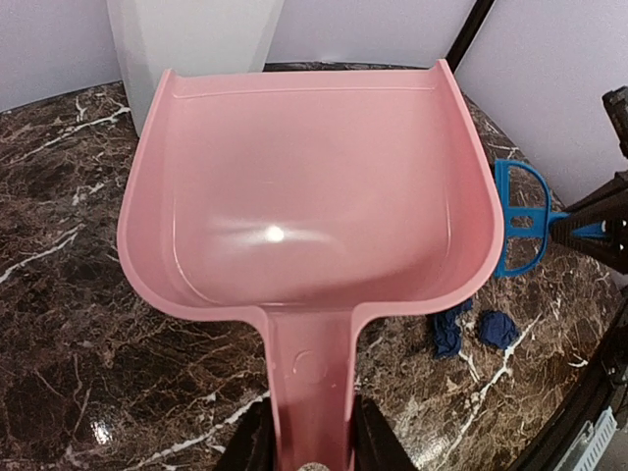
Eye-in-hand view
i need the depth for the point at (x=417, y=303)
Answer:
Roughly 91 millimeters
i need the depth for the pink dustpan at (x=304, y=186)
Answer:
Roughly 139 millimeters
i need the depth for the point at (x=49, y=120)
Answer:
Roughly 372 millimeters
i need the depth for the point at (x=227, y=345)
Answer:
Roughly 280 millimeters
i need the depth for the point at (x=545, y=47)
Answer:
Roughly 553 millimeters
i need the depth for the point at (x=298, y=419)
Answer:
Roughly 86 millimeters
